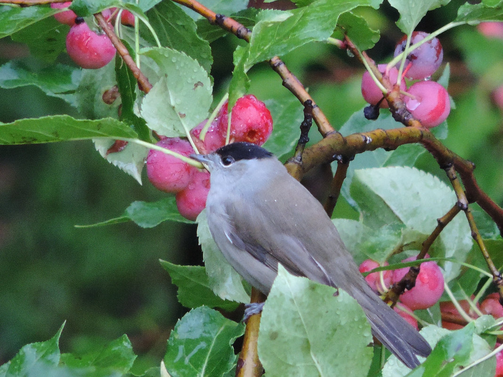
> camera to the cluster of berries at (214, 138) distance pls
~0.382m
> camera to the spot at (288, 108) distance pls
~0.446m
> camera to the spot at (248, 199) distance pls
~0.481m
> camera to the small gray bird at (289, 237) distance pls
~0.444m
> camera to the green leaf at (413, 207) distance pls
~0.395m
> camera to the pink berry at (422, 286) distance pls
~0.373m
